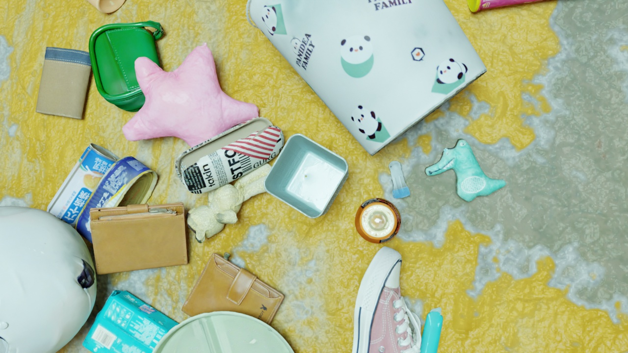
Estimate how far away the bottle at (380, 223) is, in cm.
60.4
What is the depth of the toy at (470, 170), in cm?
65.4
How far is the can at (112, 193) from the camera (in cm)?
70.1
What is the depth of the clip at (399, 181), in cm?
67.1
